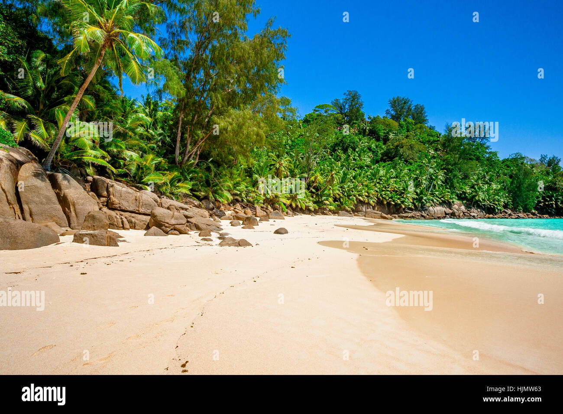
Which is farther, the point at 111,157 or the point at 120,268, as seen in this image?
the point at 111,157

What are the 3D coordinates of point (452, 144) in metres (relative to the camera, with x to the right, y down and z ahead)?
(37.94, -13.91, 57.78)

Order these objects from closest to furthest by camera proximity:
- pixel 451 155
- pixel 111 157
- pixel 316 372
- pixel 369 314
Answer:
pixel 316 372
pixel 369 314
pixel 111 157
pixel 451 155

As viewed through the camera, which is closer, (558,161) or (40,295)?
(40,295)

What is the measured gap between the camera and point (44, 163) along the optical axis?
11.0 meters

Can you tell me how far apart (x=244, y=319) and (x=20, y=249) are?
6.37 metres

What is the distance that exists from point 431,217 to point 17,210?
159 ft

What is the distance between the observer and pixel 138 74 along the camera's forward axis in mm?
12805

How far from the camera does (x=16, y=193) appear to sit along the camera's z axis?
859cm

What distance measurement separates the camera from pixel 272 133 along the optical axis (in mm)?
31484

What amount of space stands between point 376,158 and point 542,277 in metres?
50.3

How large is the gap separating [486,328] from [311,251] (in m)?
5.12

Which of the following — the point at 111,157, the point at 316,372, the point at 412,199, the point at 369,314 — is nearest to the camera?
the point at 316,372

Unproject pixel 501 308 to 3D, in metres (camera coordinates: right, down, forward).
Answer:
(3.21, 1.48, 3.81)

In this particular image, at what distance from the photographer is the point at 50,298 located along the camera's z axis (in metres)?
3.58

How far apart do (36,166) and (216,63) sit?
1343 cm

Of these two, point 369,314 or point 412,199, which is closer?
point 369,314

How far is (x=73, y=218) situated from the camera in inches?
377

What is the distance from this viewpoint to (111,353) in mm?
2381

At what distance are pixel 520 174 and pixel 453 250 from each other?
68.2 m

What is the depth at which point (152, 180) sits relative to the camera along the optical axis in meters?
15.2

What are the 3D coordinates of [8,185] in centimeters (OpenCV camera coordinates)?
(-874, -68, 835)

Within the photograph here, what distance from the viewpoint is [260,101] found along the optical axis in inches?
886
